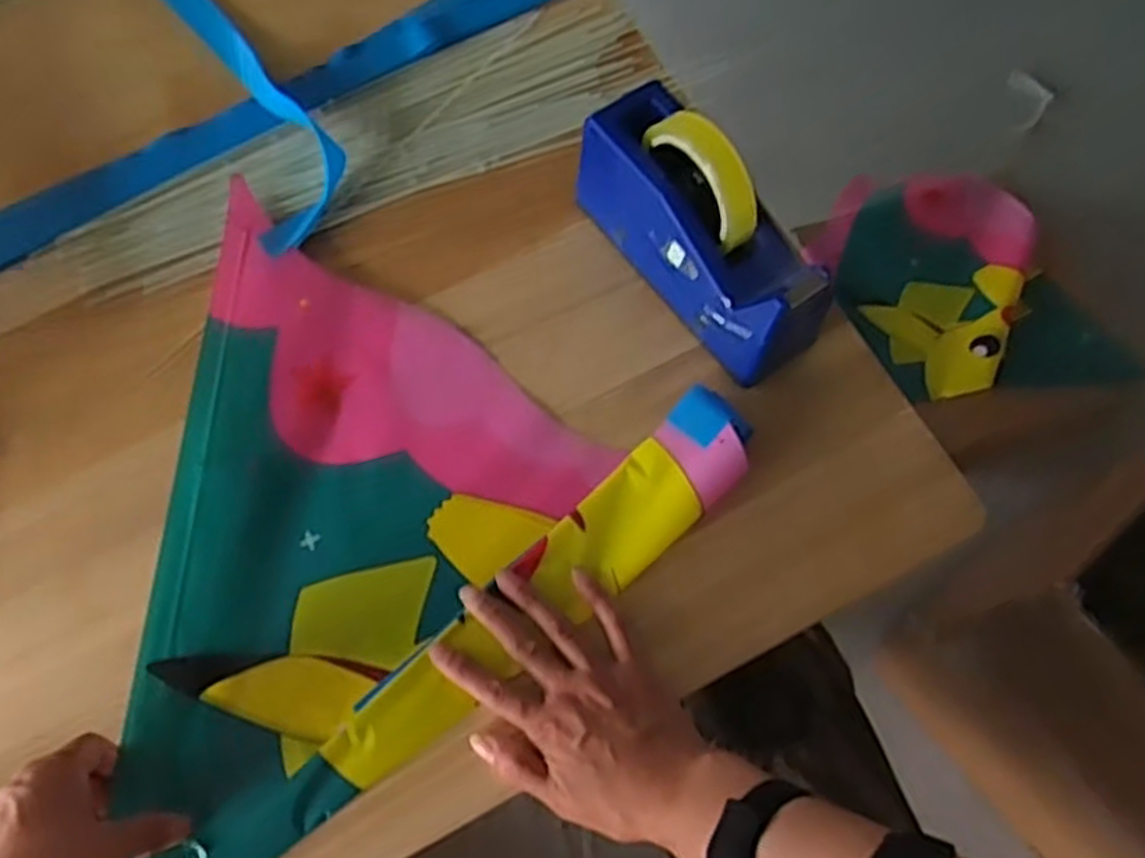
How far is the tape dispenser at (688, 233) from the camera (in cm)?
60.1
